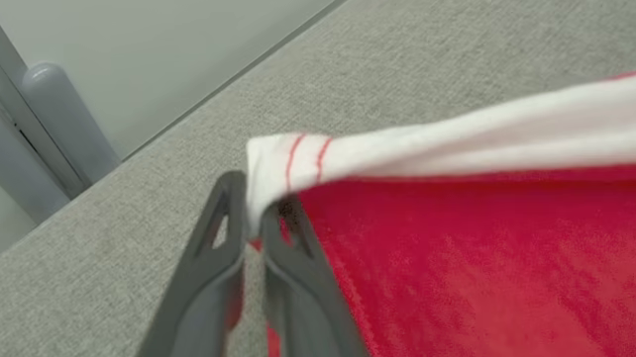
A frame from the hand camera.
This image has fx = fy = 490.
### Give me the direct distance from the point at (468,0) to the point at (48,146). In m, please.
0.33 m

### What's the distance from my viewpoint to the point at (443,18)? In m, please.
0.22 m

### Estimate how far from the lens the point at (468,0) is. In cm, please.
23 cm

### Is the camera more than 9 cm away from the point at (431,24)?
yes

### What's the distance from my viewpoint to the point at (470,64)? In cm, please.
20 cm

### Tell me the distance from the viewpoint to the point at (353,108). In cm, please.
19 cm

